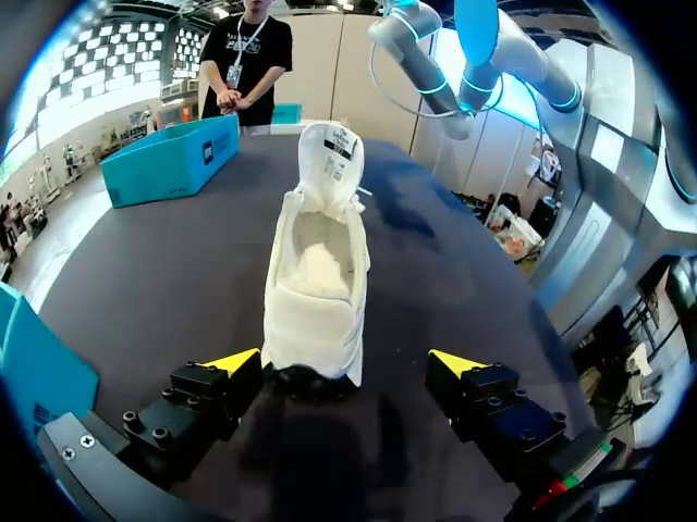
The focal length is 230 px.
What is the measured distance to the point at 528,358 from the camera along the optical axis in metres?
0.213

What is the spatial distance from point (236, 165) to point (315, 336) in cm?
61.4

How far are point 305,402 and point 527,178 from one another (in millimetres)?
3175

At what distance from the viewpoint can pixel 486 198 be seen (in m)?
2.414

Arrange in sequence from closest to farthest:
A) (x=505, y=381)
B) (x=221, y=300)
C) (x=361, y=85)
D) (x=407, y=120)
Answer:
(x=505, y=381) → (x=221, y=300) → (x=361, y=85) → (x=407, y=120)

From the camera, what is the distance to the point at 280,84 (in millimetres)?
1632

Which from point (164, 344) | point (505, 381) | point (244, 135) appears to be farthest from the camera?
point (244, 135)

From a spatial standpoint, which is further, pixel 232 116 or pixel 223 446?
pixel 232 116

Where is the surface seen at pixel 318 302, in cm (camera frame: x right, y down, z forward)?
(-1.4, 1.8, 11.4)

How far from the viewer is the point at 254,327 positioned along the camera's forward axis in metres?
0.218

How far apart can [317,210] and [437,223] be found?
0.890 feet

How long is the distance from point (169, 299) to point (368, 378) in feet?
0.817

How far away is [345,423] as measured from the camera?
0.161 m

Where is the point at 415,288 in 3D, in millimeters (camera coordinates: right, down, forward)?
(88, 29, 286)

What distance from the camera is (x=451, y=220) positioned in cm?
44.2

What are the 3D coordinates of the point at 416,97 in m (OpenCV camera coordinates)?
(0.644, -1.564, 1.636)

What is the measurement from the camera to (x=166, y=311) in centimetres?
20.8

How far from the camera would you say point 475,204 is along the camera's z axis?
238.7cm

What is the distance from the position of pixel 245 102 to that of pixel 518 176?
2933 millimetres

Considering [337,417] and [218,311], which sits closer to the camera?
[337,417]

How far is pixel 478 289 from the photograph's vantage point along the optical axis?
0.297 meters

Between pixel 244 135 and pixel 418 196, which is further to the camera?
pixel 244 135

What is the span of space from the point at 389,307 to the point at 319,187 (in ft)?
0.505
